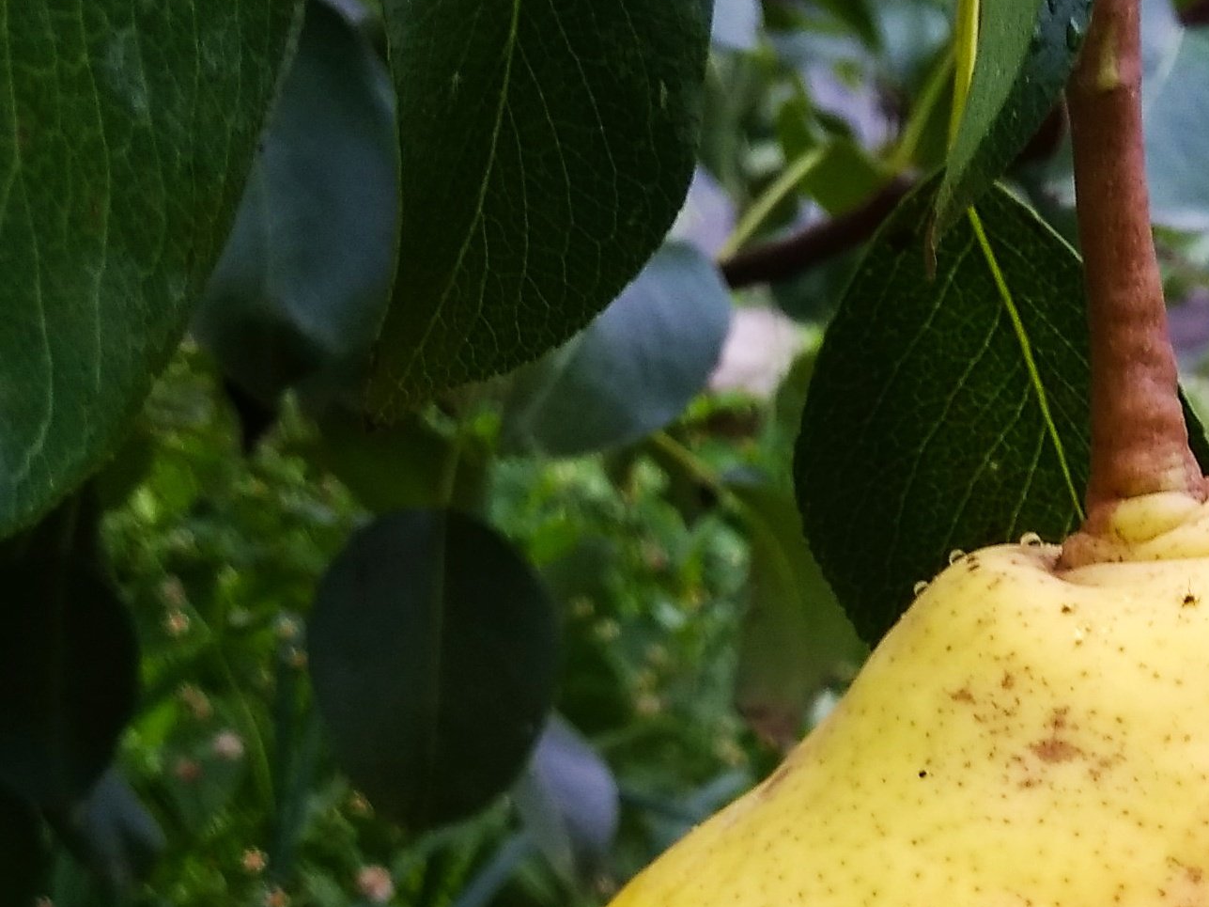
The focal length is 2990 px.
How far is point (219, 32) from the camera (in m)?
0.19
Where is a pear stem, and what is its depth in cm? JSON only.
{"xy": [1123, 241], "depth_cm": 20.8}
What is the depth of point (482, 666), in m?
0.32
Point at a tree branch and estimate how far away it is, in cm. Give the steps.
Location: (816, 239)
Edges: (726, 285), (913, 189)
Size in pixels = √((913 - 726)² + (285 - 189)²) = 210 px
Actual size ≈ 2.6 cm
Depth = focal length · actual size / size in pixels = 2990 · 2.6 / 210 = 37.0 cm
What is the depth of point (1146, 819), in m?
0.20
